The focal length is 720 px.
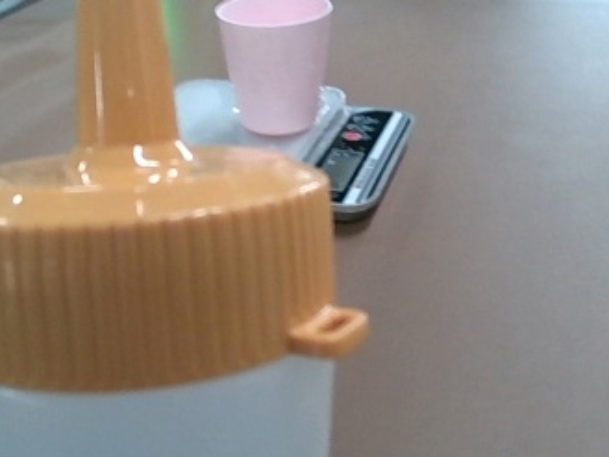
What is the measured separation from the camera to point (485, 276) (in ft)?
1.374

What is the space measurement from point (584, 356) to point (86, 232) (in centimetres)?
33.7

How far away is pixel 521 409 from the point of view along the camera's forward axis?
0.336 metres

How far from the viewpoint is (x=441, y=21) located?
0.803 m

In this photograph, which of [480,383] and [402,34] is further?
[402,34]

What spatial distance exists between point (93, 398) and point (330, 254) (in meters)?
0.034

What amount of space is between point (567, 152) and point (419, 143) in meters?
0.106

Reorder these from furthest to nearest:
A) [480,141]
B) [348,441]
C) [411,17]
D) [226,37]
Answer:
[411,17]
[480,141]
[226,37]
[348,441]

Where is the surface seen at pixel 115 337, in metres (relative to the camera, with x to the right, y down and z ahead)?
(-0.020, 0.011, 0.073)

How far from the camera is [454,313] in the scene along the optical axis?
39.4 cm

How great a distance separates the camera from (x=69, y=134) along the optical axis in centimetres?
62.0

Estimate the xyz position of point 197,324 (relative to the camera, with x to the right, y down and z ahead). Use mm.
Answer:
(-11, 10, 75)

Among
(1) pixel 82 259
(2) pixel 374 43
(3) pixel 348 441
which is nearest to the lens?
(1) pixel 82 259

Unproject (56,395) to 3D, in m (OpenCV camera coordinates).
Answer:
(-0.026, 0.018, 0.074)

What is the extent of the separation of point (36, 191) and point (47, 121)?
2.022 ft

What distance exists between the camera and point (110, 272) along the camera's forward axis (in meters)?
0.072

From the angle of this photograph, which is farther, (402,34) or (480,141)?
(402,34)

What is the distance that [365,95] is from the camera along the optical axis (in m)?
0.649

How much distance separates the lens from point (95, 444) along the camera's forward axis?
0.076m

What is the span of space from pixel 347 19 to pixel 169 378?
806 millimetres

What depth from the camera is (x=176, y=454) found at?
78 millimetres

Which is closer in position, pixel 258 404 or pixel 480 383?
pixel 258 404
